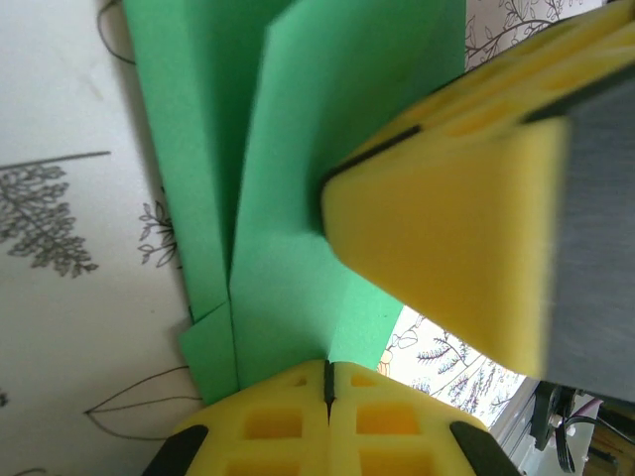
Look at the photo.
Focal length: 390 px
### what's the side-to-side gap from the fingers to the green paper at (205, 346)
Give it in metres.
0.022 metres to the left

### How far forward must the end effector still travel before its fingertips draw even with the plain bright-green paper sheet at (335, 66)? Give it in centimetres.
1.0 centimetres

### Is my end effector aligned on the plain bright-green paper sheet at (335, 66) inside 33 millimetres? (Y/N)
N

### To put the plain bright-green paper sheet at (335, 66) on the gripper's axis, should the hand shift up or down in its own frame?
up

